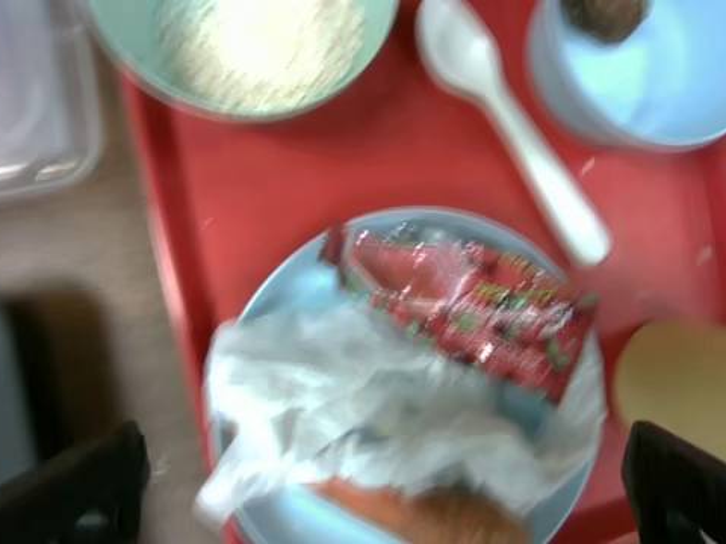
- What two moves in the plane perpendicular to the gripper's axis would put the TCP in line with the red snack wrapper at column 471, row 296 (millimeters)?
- Right: 39 millimeters; down: 40 millimeters
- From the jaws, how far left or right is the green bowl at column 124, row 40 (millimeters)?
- Left: 100 millimeters
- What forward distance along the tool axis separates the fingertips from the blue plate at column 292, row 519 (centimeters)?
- 8 centimeters
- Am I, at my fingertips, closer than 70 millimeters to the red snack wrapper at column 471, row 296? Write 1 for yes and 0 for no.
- 0
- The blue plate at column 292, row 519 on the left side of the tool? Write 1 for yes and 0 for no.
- 1
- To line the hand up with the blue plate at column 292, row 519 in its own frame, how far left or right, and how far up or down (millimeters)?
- Left: 45 millimeters; down: 132 millimeters
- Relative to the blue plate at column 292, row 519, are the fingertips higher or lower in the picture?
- Higher
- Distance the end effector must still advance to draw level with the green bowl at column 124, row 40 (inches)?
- 5 inches
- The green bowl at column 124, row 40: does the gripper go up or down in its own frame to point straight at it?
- Up
